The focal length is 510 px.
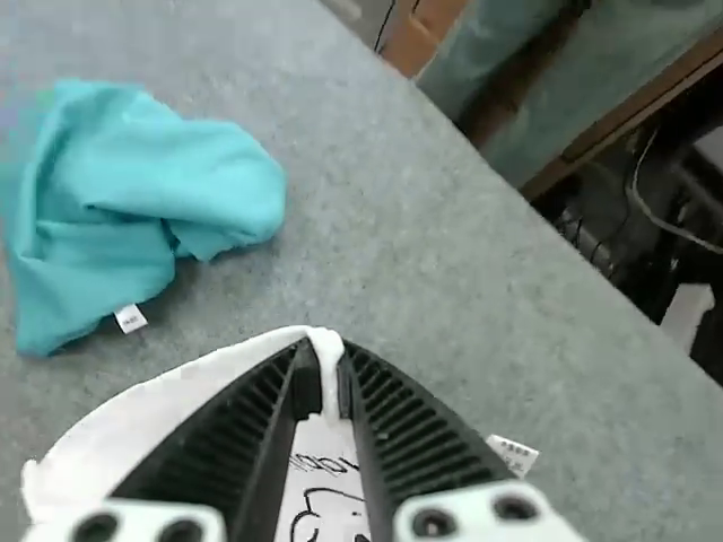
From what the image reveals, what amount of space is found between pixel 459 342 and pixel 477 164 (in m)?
0.159

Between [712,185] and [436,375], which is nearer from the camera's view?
[436,375]

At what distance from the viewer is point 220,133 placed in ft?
1.082

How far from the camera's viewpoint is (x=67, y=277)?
0.282m

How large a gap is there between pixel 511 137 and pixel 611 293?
64.9cm

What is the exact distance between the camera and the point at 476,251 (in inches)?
16.49

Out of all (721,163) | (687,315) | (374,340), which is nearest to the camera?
(374,340)

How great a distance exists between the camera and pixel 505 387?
391 millimetres

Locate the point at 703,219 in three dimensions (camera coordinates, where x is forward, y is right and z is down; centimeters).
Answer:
(144.8, 99.5, -13.2)

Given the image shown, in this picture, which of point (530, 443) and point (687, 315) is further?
point (687, 315)

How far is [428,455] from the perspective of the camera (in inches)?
3.53

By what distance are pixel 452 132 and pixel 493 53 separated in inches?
21.54

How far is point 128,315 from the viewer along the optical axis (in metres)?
0.288

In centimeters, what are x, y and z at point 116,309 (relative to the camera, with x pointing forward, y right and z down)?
(28.4, -12.7, 2.4)

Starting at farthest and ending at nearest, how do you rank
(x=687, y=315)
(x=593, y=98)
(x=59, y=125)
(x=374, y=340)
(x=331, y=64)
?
(x=687, y=315) → (x=593, y=98) → (x=331, y=64) → (x=374, y=340) → (x=59, y=125)

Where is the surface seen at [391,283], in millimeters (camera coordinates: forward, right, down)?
(387, 32, 13)

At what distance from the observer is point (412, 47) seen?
1225 millimetres

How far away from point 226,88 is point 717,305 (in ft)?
4.280

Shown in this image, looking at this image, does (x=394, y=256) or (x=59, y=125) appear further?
(x=394, y=256)

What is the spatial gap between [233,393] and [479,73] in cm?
96.9

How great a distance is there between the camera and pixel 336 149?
0.406 m

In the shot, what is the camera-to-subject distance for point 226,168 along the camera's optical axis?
0.321m

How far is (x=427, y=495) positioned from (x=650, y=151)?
1663mm
